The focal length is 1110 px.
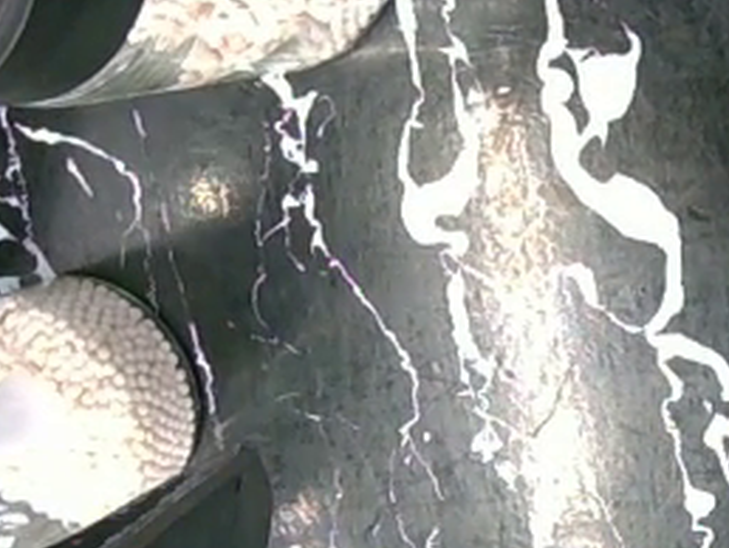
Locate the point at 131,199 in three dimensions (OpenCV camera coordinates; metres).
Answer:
(-0.057, -0.018, 0.299)

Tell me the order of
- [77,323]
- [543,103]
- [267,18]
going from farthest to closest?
[77,323]
[543,103]
[267,18]

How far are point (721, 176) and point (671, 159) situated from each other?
0.012m

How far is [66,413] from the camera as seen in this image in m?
0.269

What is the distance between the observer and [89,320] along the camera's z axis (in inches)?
11.44

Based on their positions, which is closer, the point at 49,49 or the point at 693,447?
the point at 49,49

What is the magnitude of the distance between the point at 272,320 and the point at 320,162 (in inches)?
1.72

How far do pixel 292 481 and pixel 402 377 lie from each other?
0.047 metres

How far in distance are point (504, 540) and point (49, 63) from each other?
0.160 meters

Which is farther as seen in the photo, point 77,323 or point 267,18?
point 77,323

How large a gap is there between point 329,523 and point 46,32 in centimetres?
16.7

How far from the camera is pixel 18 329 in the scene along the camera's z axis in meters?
0.280

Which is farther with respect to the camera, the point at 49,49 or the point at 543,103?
the point at 543,103

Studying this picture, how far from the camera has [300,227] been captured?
27.8cm

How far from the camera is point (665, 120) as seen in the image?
0.230 meters

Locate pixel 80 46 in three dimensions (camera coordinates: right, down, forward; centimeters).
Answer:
(-4.0, -3.3, 17.5)

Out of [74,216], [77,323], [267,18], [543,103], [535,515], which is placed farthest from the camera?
[74,216]

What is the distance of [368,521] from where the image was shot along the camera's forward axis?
11.43 inches

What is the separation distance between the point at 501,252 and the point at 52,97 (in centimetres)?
10.8

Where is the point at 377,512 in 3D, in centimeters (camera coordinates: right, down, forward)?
(0.4, 6.2, 28.9)

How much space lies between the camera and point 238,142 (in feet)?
0.918

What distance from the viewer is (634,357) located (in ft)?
0.806

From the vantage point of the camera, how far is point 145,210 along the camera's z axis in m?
0.298
